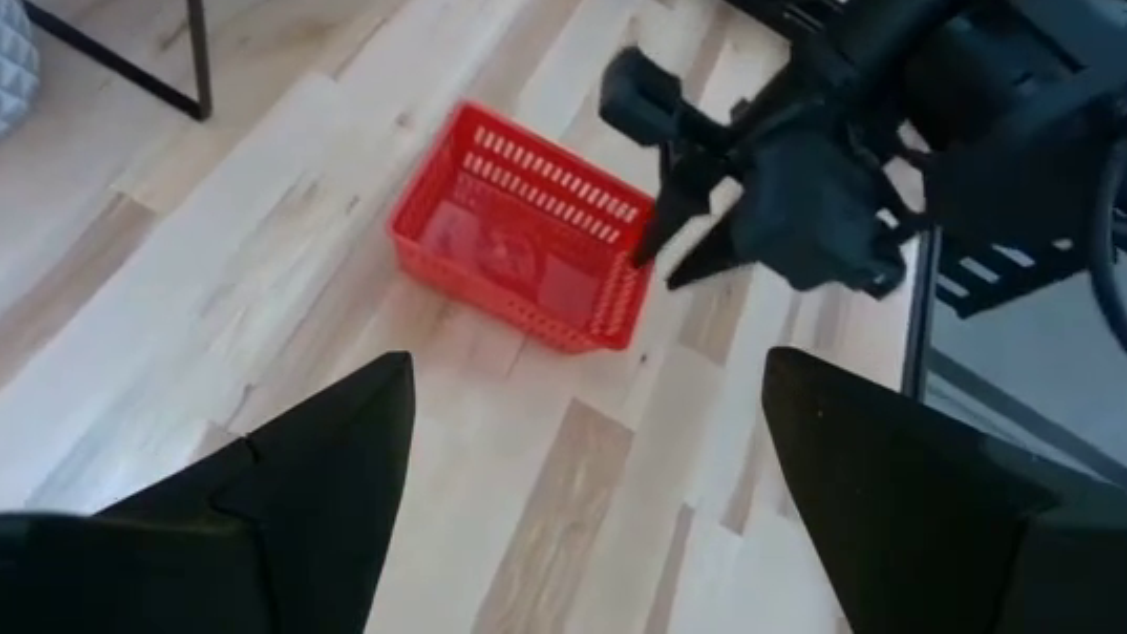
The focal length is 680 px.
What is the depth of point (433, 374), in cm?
40.7
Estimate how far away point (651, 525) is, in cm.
41.0
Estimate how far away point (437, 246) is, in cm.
44.3
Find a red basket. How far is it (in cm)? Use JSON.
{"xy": [517, 225], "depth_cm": 46.9}
